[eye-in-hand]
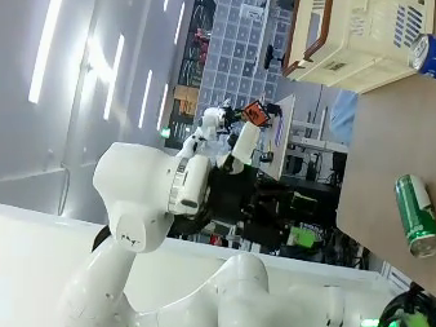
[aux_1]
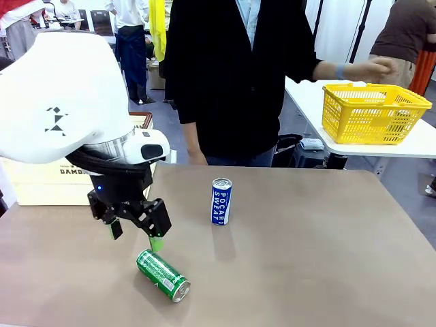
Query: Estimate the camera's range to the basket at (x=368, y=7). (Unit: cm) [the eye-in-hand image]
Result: It's about 73 cm away.
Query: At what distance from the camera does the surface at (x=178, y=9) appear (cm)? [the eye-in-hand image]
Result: It's roughly 611 cm from the lens.
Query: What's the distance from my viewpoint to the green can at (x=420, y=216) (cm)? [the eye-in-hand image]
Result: Estimated at 61 cm.
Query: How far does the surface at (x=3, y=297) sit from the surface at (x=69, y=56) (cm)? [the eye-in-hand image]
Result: My estimate is 229 cm.
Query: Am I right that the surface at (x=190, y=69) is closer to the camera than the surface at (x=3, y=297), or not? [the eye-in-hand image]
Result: No.
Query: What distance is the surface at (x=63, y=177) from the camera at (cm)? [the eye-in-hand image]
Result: Somewhere near 402 cm.
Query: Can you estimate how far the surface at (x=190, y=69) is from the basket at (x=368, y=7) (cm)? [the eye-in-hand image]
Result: I'd say 556 cm.
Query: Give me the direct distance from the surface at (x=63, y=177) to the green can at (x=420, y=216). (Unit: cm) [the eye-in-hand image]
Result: It comes to 379 cm.
